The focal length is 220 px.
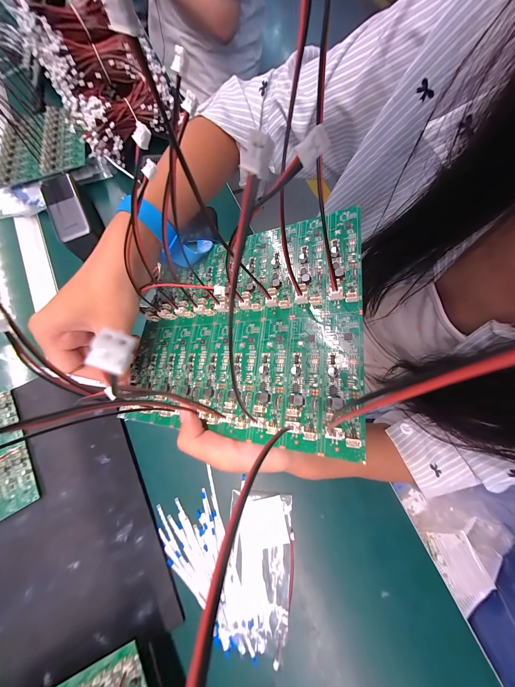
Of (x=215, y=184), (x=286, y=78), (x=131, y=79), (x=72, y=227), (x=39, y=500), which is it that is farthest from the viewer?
(x=131, y=79)

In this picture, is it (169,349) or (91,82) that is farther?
(91,82)

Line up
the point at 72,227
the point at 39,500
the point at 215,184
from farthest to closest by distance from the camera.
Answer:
the point at 72,227 > the point at 39,500 > the point at 215,184

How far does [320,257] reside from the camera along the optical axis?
163 mm

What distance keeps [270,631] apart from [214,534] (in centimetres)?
11.7

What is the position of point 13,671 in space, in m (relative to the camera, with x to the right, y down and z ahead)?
(-0.278, 0.373, 0.254)

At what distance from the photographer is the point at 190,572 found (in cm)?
27.7

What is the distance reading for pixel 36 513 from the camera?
0.290 metres

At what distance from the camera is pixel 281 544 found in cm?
28.7

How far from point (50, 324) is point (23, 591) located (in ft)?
1.205

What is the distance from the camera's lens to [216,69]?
2.147 ft

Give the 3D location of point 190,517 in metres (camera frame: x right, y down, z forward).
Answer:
(-0.089, 0.228, 0.293)

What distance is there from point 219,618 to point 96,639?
142 mm

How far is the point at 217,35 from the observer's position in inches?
23.02

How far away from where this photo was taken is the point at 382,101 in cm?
18.1

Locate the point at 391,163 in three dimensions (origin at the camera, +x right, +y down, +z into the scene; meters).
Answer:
(0.125, -0.167, 0.208)

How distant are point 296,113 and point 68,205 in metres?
0.368

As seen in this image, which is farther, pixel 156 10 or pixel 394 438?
pixel 156 10

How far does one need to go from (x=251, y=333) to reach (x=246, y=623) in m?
0.349

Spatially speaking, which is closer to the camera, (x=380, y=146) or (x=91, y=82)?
(x=380, y=146)

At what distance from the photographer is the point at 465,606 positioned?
484 millimetres

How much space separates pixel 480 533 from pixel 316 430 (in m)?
0.742

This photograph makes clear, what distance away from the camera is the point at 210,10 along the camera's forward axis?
535 mm
